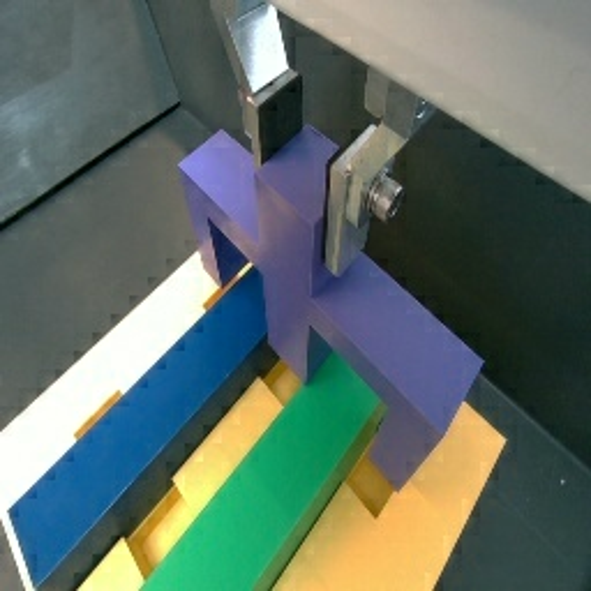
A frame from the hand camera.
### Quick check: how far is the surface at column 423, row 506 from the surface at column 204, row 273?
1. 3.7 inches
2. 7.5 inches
2.

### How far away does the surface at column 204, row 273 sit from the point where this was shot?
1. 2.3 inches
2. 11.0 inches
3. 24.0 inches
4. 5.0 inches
2.

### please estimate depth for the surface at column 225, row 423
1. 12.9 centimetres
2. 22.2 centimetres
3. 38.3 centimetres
2.

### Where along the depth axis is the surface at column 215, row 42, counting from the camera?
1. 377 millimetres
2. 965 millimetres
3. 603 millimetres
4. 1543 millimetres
1.

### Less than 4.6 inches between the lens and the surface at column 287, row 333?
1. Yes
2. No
2.

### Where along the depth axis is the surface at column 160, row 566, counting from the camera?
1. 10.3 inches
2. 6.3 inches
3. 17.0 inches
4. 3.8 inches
2.

